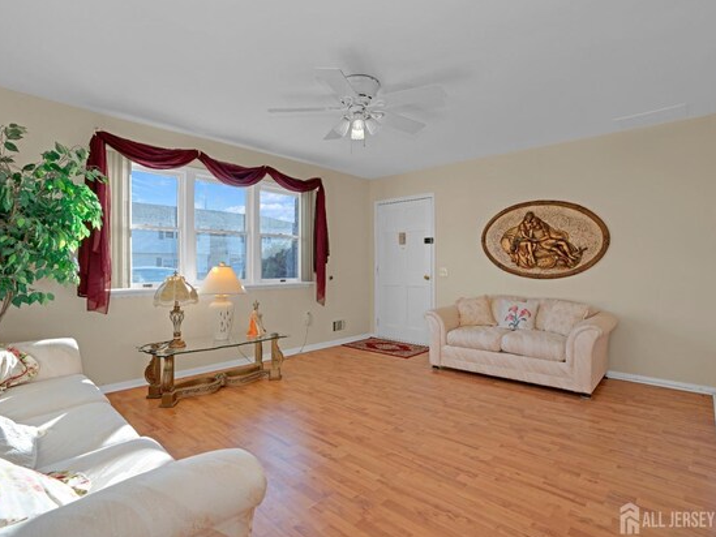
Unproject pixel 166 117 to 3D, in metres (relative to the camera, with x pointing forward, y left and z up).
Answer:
(3.56, 1.82, 1.42)

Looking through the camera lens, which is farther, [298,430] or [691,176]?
[691,176]

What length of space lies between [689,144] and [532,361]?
8.23 feet

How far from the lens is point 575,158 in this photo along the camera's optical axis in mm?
4370

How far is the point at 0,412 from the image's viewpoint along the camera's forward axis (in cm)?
194

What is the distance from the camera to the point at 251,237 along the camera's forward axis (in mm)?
4685

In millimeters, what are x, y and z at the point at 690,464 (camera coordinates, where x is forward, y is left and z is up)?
(2408, -1968, -1165)

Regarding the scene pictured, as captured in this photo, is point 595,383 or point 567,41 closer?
point 567,41

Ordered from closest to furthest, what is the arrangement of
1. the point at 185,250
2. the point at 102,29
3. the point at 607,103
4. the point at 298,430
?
the point at 102,29 → the point at 298,430 → the point at 607,103 → the point at 185,250

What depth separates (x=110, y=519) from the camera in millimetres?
808

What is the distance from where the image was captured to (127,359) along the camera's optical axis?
142 inches

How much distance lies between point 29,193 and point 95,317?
1424mm

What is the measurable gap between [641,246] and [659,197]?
50 cm

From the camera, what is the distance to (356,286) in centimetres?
604

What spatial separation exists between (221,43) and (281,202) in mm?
2758

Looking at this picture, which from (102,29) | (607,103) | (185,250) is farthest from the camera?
(185,250)

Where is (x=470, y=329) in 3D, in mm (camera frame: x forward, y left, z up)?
(4315, -1218, -663)

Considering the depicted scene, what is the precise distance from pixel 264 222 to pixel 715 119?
465 centimetres

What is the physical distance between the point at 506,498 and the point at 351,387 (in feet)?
6.31

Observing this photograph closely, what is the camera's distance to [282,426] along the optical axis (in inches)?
113

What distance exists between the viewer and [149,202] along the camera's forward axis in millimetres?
3808

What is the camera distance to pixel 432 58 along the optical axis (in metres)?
2.59

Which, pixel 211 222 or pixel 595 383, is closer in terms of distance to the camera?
pixel 595 383
